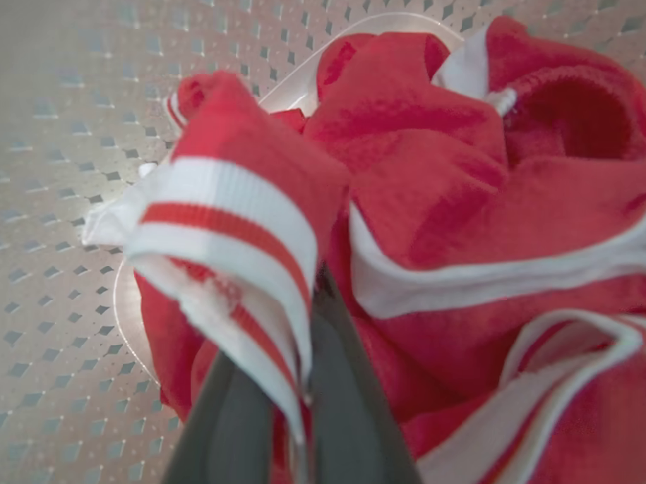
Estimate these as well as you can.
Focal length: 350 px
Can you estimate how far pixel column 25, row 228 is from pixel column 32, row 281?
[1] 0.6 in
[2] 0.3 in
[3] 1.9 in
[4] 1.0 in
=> [4]
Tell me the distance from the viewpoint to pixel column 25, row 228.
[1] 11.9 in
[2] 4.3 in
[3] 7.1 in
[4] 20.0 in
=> [2]
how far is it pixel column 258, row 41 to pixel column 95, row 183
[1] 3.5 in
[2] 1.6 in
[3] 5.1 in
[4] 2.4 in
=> [1]
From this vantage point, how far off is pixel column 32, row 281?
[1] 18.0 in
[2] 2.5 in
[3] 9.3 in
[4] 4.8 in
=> [4]
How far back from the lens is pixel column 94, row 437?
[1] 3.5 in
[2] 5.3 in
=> [2]
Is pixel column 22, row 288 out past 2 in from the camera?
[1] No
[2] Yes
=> [2]
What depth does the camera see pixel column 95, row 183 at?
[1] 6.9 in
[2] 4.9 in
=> [2]
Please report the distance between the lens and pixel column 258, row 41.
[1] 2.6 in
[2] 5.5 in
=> [2]
